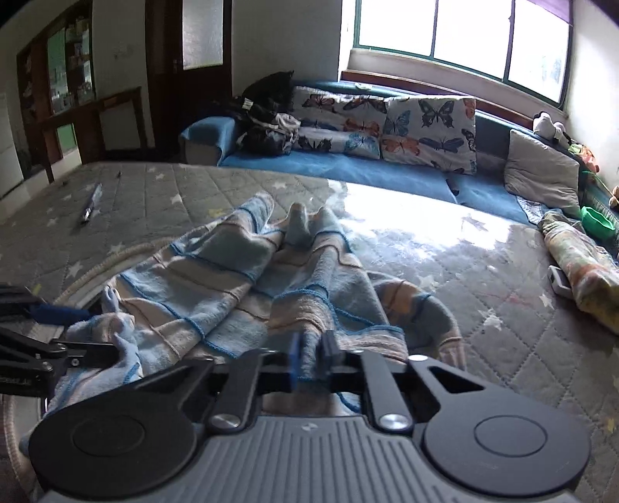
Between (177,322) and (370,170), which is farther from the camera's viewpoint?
(370,170)

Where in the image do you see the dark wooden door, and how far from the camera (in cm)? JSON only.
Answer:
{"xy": [194, 69], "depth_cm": 205.7}

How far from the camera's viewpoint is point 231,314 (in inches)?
9.39

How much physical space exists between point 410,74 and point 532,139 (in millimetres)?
1271

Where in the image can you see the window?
(464, 35)

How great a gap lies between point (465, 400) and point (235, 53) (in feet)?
8.340

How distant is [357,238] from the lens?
0.334 meters

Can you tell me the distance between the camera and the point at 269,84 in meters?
1.696

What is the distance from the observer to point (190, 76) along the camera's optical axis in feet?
6.884

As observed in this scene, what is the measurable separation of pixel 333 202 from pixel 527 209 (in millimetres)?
1478

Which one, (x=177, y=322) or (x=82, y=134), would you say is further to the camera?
(x=82, y=134)

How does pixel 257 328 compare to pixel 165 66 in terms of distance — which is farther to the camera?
pixel 165 66

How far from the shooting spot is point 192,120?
7.640 feet

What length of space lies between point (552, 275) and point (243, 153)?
148.8 centimetres

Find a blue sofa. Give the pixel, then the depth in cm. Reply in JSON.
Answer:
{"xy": [371, 170], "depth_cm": 139.9}

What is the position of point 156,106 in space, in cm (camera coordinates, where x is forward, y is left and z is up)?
(221.1, 150.9, 159.1)

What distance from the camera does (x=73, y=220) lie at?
0.352 metres

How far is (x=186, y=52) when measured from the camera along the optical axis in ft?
6.661

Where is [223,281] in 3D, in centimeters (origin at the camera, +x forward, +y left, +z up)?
(25.5, 7.9, -1.2)

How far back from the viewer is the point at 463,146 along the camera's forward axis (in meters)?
1.490
